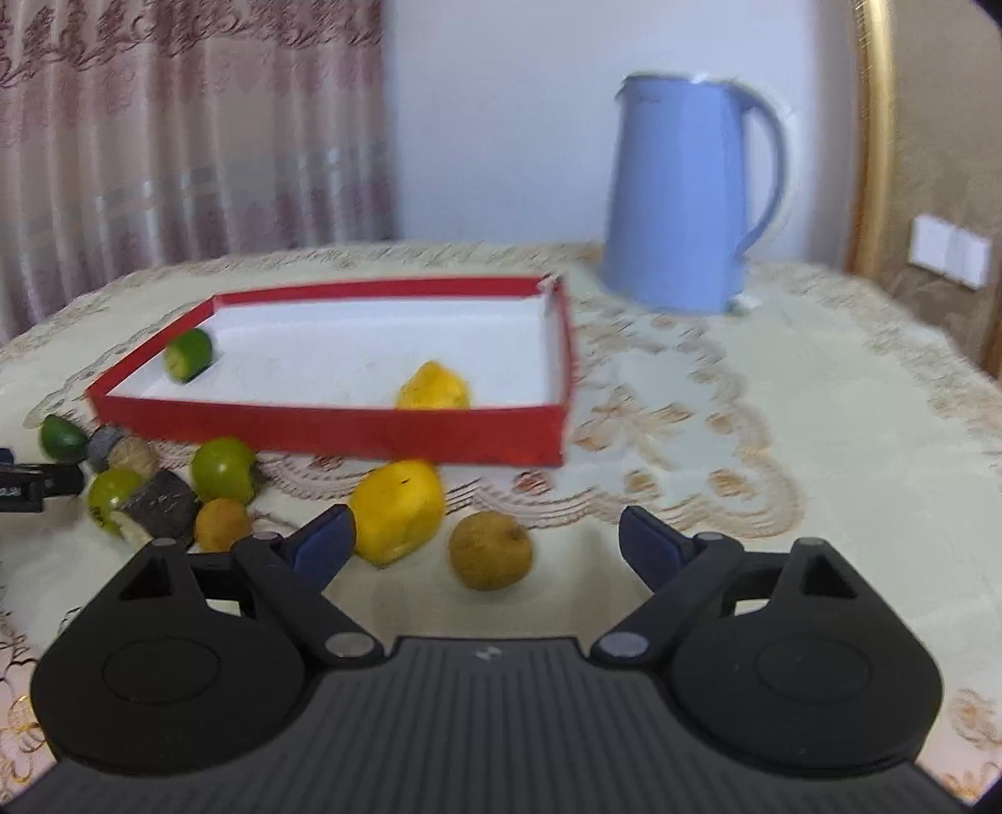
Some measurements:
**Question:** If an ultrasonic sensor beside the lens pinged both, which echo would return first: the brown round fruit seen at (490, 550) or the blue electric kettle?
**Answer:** the brown round fruit

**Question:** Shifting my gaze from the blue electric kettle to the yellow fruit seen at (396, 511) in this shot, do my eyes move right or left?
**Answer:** left

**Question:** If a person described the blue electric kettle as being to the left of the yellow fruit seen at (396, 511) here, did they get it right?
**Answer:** no

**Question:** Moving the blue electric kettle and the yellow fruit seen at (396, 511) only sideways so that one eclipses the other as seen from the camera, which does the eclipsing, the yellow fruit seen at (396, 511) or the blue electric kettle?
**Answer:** the yellow fruit

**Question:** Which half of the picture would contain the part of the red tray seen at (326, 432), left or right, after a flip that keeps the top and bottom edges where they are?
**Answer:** right

